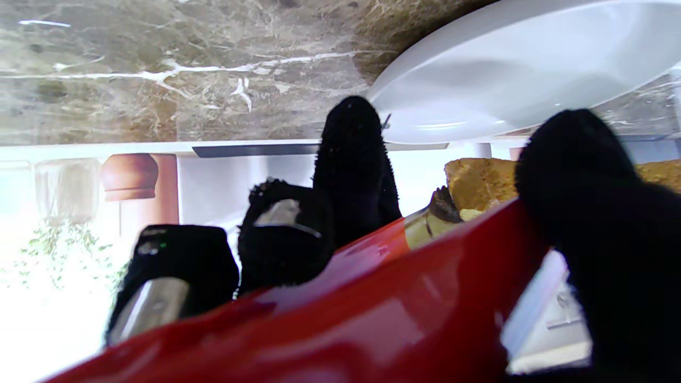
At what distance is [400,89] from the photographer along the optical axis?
26.6 cm

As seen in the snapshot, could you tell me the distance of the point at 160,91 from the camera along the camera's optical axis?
266mm

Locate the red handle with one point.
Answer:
(372, 308)

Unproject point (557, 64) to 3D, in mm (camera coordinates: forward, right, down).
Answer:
(249, 196, -109)

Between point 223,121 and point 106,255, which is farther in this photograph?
point 106,255

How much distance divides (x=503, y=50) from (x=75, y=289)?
60.5cm

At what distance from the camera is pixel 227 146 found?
0.444 metres

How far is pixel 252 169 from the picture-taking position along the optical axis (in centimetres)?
52.3

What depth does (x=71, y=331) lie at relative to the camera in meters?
0.415

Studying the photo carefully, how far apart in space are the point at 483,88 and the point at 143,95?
0.332m

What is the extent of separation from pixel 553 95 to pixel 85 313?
0.676m

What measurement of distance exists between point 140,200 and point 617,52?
1.930 ft

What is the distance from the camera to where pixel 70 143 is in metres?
0.372

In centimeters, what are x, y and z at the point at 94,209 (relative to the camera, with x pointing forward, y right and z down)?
(44.1, -36.2, 2.9)

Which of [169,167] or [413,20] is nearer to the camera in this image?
[413,20]

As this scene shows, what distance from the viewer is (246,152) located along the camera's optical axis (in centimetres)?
48.1

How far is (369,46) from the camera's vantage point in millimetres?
228

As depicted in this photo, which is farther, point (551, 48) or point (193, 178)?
point (193, 178)
